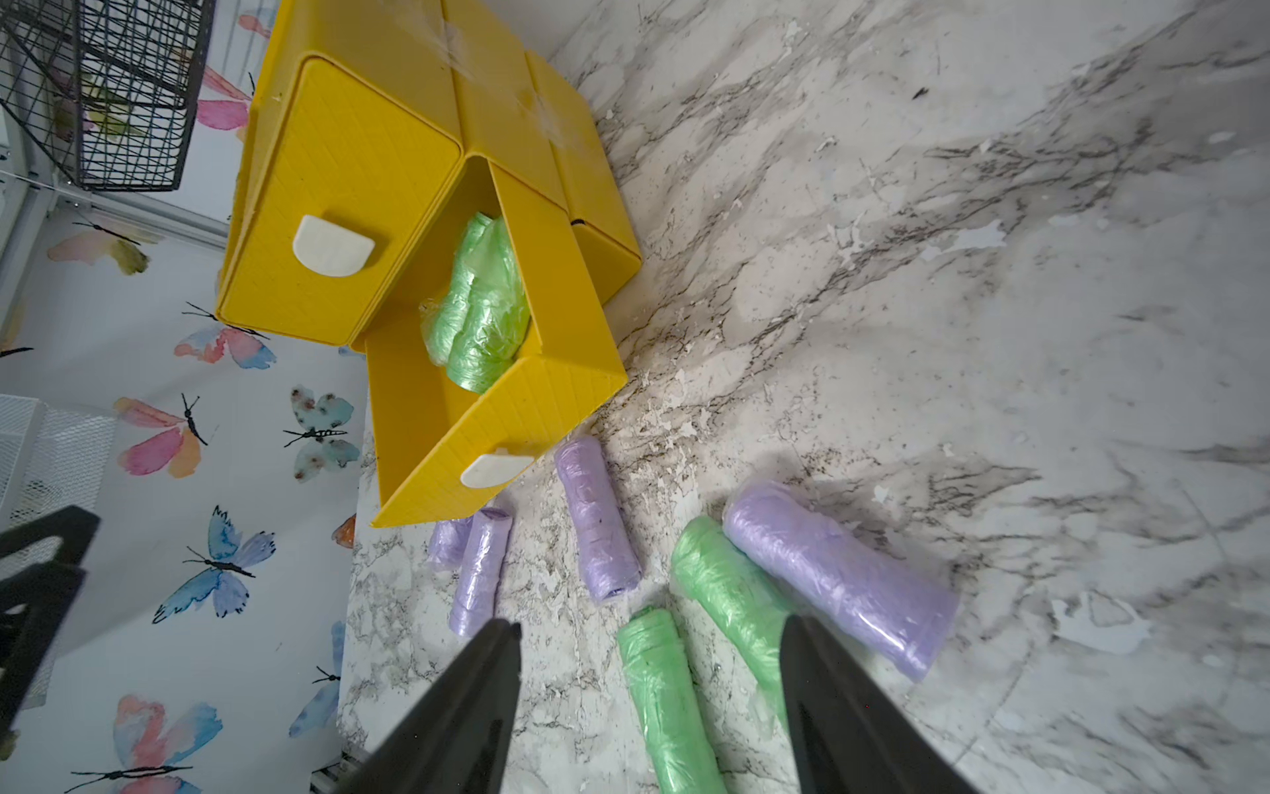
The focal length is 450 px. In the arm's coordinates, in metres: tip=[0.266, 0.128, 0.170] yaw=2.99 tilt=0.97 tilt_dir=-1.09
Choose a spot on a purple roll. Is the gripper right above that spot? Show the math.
Purple roll: pixel (884, 605)
Spot straight below the gripper: (843, 587)
Offset right in the image ≈ 0.015 m
Offset up in the image ≈ -0.005 m
Image right, in the arm's axes = (cos(yaw), sin(yaw)) = (cos(2.99), sin(2.99)) = (-0.989, 0.151)
Image up, in the arm's axes = (-sin(yaw), cos(yaw)) = (-0.151, -0.989)
Move = offset right * image right + offset up * image up = 0.015 * (-0.989, 0.151) + (-0.005) * (-0.151, -0.989) = (-0.014, 0.007) m
New position = tip + move = (0.266, 0.128) + (-0.014, 0.007) = (0.252, 0.135) m
Length of the move = sqrt((-0.014)^2 + 0.007^2) = 0.016 m
Lined up (within 0.02 m)? 0.016 < 0.02, so yes
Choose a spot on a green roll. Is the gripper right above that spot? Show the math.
Green roll: pixel (659, 679)
Spot straight below the gripper: (843, 587)
Offset right in the image ≈ -0.109 m
Offset up in the image ≈ -0.056 m
Image right, in the arm's axes = (cos(yaw), sin(yaw)) = (cos(2.99), sin(2.99)) = (-0.989, 0.151)
Image up, in the arm's axes = (-sin(yaw), cos(yaw)) = (-0.151, -0.989)
Move = offset right * image right + offset up * image up = -0.109 * (-0.989, 0.151) + (-0.056) * (-0.151, -0.989) = (0.116, 0.039) m
New position = tip + move = (0.266, 0.128) + (0.116, 0.039) = (0.382, 0.167) m
Length of the move = sqrt(0.116^2 + 0.039^2) = 0.122 m
Lined up (within 0.02 m)? 0.122 >= 0.02, so no
